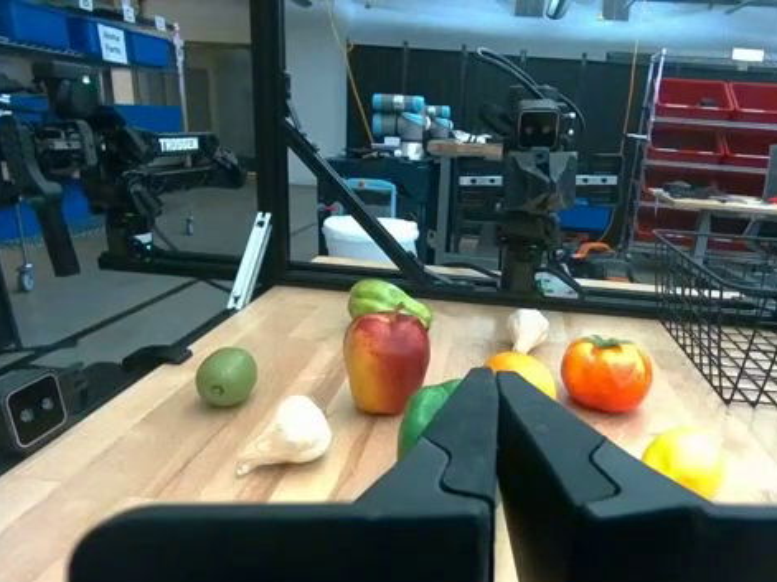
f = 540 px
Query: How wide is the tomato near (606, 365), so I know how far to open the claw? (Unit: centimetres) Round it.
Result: About 8 centimetres
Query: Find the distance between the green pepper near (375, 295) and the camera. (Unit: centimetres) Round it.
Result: About 62 centimetres
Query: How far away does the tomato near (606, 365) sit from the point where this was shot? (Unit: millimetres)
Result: About 472 millimetres
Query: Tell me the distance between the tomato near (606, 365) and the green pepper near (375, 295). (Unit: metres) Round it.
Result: About 0.28 metres
